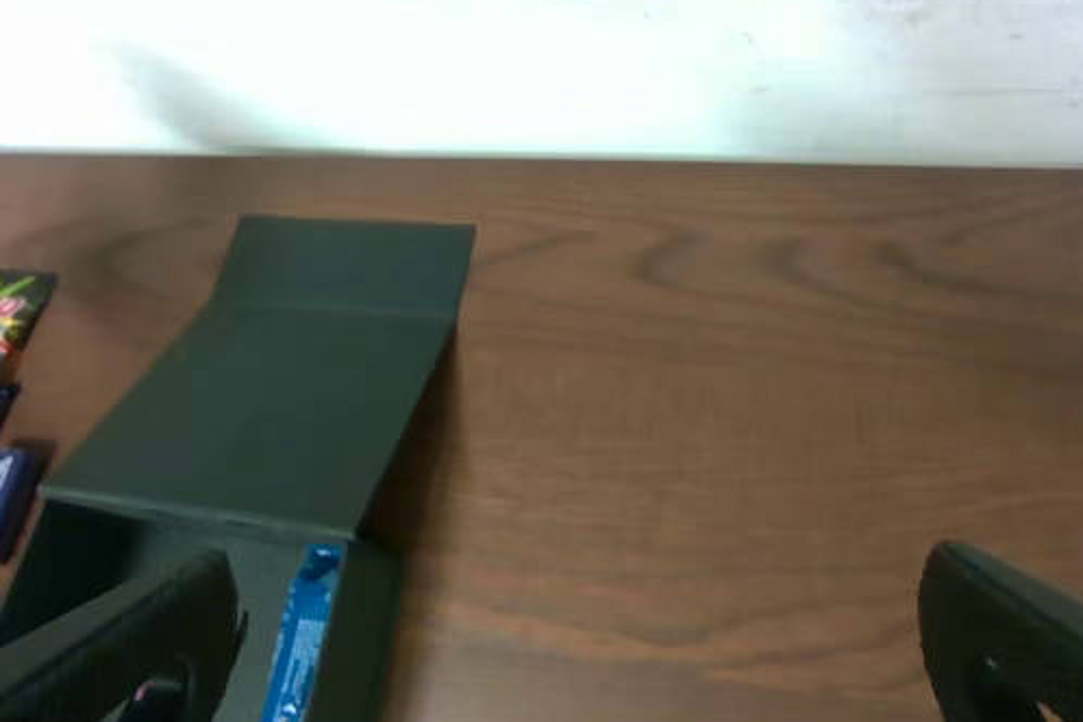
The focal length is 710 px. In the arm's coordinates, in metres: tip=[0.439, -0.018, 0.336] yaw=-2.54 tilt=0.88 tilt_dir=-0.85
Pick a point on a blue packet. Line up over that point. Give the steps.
Blue packet: pixel (316, 581)
Where the gripper would land: (654, 655)
Gap right in the picture ≈ -0.193 m
Gap up in the picture ≈ 0.038 m
Picture right, in the arm's axes = (cos(yaw), sin(yaw)) = (cos(-2.54), sin(-2.54)) = (-0.824, -0.566)
Picture up, in the arm's axes = (-sin(yaw), cos(yaw)) = (0.566, -0.824)
Move = gap right × picture right + gap up × picture up = -0.193 × (-0.824, -0.566) + 0.038 × (0.566, -0.824) = (0.181, 0.078) m
Target = tip + move = (0.439, -0.018) + (0.181, 0.078) = (0.620, 0.060) m
Distance to move = √(0.181² + 0.078²) = 0.197 m
Lined up before moving (within 0.02 m)? 0.197 ≥ 0.02, so no
